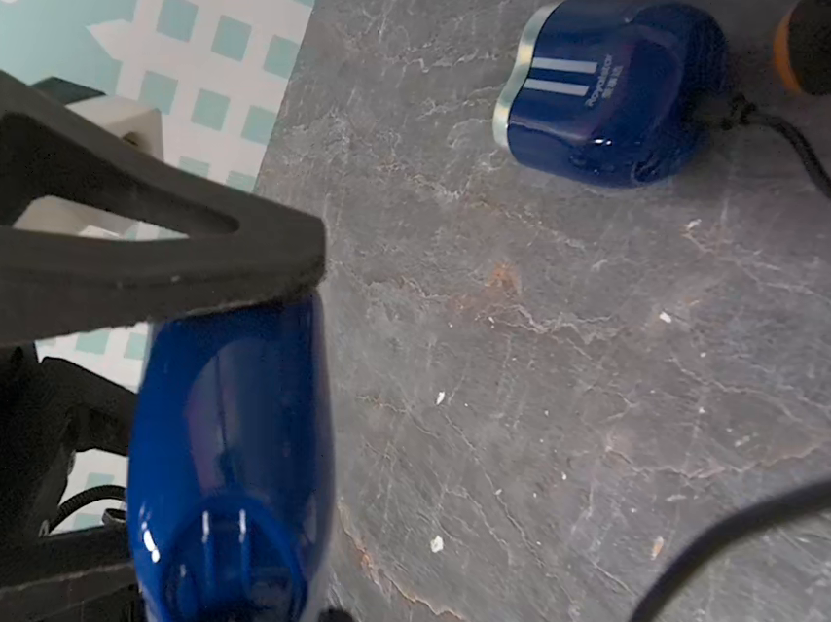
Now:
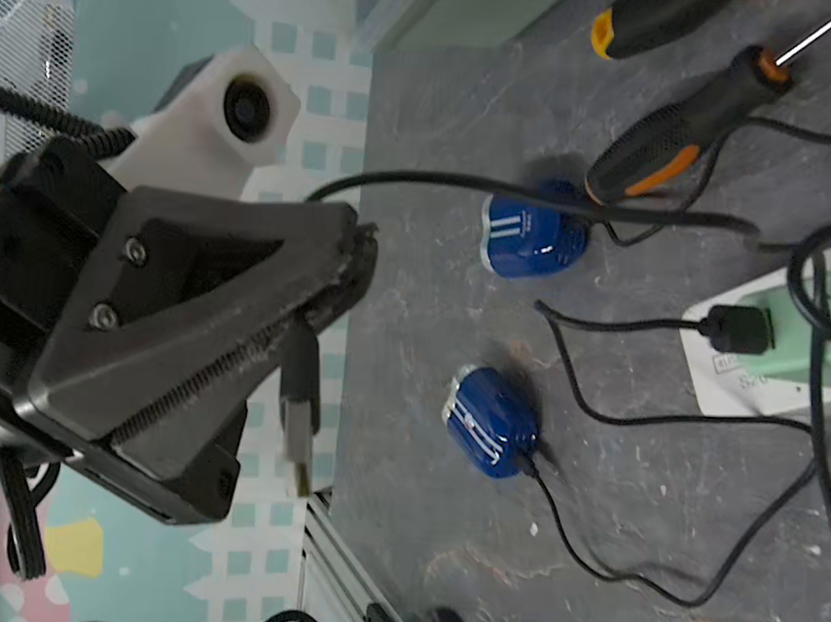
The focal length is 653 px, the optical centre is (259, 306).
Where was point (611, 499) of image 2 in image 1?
[579, 587]
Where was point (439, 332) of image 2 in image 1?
[385, 203]
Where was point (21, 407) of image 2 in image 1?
moved
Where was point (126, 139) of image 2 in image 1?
moved
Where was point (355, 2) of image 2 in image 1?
out of view
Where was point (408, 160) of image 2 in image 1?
out of view
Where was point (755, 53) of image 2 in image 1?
out of view
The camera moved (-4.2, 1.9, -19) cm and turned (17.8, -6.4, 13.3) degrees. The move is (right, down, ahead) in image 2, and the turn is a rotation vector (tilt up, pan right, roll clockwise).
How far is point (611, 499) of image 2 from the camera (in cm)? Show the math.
Same point in image 1: (579, 587)
Lens distortion: small, but non-square pixels can throw off triangulation
Estimated depth ~ 36.2 cm
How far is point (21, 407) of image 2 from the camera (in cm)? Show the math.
Same point in image 1: it moved, so can't triangulate
Estimated depth ~ 16.2 cm
